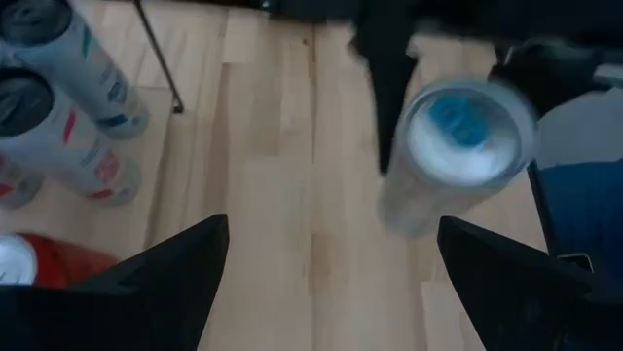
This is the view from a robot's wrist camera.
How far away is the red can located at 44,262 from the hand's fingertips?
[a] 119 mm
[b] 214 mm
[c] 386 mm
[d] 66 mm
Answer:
b
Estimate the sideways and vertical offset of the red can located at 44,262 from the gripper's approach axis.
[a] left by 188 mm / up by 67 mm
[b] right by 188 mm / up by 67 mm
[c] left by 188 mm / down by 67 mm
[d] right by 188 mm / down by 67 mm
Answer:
c
